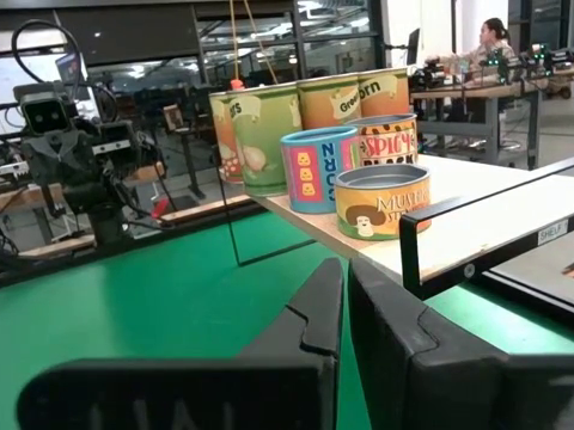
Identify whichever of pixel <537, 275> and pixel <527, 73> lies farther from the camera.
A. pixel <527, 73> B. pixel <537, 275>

A

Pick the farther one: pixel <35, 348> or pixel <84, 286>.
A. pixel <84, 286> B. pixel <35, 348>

A

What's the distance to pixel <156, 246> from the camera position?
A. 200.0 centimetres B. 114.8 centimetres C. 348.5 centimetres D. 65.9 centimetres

D

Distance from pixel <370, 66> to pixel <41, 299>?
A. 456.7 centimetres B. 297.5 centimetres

A

